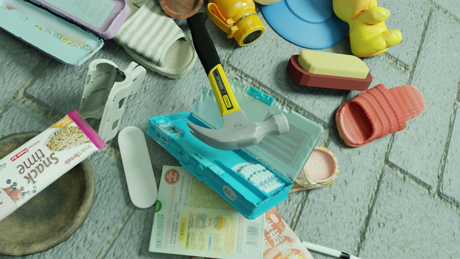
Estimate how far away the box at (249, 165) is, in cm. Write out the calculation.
Edges: (152, 116), (268, 210)
Actual size across the line of sight ~ 22.6 cm
Size in the image = sqrt((268 - 152)**2 + (210 - 116)**2) = 149 px
Focal length ~ 330 px
Distance = focal length * actual size / size in the image = 330 * 22.6 / 149 = 50.1 cm
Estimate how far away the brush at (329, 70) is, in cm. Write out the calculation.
Edges: (286, 67), (372, 76)
Actual size across the line of sight ~ 17.1 cm
Size in the image = sqrt((372 - 286)**2 + (76 - 67)**2) = 86 px
Distance = focal length * actual size / size in the image = 330 * 17.1 / 86 = 65.6 cm
